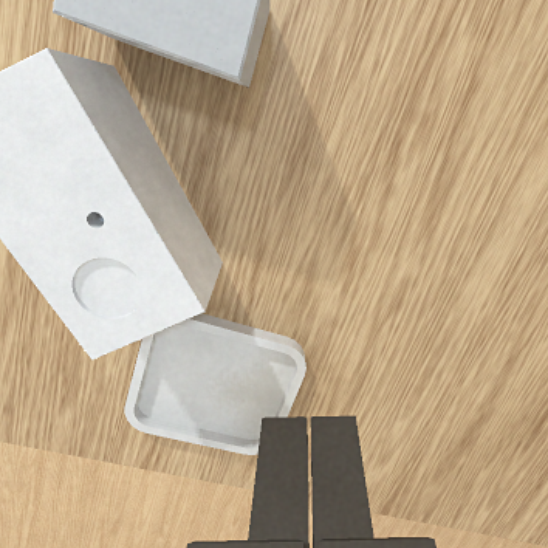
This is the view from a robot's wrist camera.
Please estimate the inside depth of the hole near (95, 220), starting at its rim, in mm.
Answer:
About 12 mm
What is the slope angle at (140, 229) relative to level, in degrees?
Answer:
About 0°
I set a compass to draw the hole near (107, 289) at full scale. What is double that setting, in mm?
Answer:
About 36 mm
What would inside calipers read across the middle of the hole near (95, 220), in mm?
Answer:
About 8 mm
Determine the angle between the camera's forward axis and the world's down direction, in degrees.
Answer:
About 22°
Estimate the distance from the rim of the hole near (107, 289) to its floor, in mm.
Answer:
About 3 mm
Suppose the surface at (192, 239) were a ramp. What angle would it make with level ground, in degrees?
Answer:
About 90°
